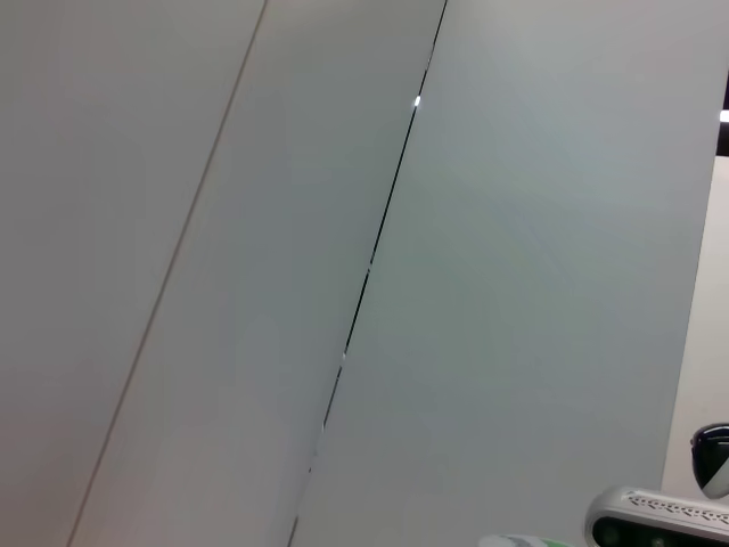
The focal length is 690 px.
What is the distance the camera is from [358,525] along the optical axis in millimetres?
833

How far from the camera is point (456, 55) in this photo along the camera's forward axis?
99.5 cm

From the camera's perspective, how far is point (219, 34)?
1.805 feet

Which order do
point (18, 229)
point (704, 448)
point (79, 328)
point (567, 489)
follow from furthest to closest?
point (704, 448), point (567, 489), point (79, 328), point (18, 229)

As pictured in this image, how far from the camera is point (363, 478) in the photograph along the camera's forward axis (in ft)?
2.782

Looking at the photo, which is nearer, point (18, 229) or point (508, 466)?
point (18, 229)

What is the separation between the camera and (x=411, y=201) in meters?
0.944

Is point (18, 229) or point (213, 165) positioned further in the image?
point (213, 165)

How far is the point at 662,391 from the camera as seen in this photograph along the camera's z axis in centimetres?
78.7

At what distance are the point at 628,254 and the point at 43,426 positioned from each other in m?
0.669

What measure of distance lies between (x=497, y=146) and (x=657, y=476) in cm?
45.1

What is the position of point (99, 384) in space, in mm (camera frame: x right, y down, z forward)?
(-182, 77, 494)

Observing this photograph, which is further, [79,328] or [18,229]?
[79,328]

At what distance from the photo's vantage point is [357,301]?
3.002 ft

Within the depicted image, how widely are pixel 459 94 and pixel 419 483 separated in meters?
0.528

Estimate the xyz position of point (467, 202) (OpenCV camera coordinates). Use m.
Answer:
(0.147, -0.099, 0.920)

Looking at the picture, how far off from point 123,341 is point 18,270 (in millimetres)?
113

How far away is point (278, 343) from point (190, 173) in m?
0.246

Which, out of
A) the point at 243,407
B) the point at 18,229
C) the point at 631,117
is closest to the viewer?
the point at 18,229

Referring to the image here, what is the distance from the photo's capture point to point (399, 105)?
928 millimetres

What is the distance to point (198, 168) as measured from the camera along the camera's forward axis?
0.553m

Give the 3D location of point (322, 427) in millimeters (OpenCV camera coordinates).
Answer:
(-43, 192, 881)
